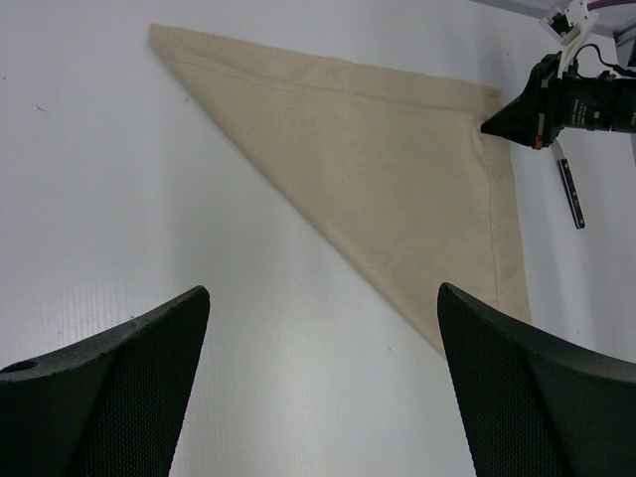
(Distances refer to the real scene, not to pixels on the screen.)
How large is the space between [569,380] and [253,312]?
36.2 cm

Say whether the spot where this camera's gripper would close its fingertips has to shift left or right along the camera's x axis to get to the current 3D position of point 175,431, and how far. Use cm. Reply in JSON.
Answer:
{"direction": "left", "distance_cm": 4.3}

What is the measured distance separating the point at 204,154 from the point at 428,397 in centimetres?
38.6

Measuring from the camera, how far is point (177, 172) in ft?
1.296

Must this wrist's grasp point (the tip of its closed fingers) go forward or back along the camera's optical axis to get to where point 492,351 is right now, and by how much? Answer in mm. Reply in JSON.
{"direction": "back", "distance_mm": 50}

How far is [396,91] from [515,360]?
1.585 feet

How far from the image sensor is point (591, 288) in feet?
2.021

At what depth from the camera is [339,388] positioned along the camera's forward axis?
43.3cm

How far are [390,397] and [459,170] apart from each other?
0.313m

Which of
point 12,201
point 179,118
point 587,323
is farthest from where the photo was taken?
point 587,323

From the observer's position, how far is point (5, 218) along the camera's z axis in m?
0.336

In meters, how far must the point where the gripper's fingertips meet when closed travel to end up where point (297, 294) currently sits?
0.282

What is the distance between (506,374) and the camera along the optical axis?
92 mm

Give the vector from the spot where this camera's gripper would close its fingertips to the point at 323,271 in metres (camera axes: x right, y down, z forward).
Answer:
(0.001, 0.017, 0.293)

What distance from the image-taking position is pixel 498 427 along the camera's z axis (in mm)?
96

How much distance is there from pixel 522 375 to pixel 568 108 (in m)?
0.477

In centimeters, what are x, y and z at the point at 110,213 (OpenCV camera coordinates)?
(-20.2, -2.6, 36.7)

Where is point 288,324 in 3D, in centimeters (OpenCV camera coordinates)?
(-3.8, 9.0, 42.0)

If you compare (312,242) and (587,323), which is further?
(587,323)

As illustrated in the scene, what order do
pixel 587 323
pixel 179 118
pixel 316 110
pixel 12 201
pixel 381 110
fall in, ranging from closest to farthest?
pixel 12 201
pixel 179 118
pixel 316 110
pixel 381 110
pixel 587 323

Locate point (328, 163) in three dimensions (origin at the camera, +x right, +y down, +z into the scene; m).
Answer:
(0.006, -0.091, 0.459)

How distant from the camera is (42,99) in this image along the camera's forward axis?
1.173 ft

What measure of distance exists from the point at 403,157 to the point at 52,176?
386 millimetres

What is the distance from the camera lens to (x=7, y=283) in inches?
13.01

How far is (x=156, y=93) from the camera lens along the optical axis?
0.396 meters

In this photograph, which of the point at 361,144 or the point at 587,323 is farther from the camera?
the point at 587,323

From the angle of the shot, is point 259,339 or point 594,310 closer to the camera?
point 259,339
